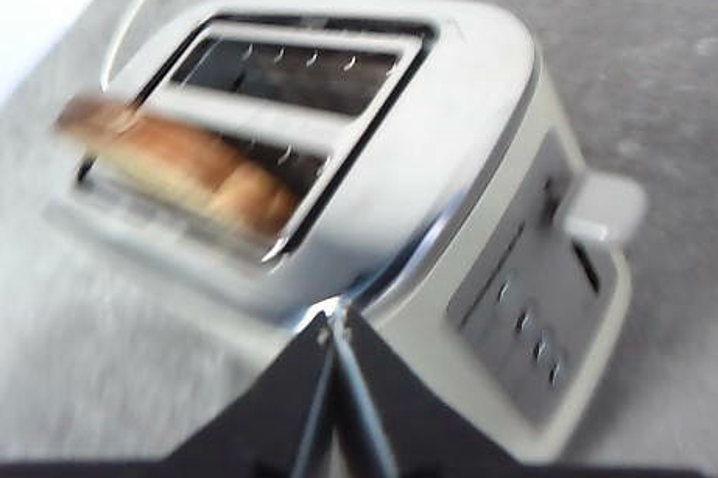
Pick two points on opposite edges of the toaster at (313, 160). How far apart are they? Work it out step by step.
True span ~ 29.1 cm
Edges: (103, 83), (628, 277)
Span in the image = sqrt((628 - 103)**2 + (277 - 83)**2) = 560 px
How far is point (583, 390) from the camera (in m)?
0.315
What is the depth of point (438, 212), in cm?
22.2
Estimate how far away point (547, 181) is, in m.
0.254
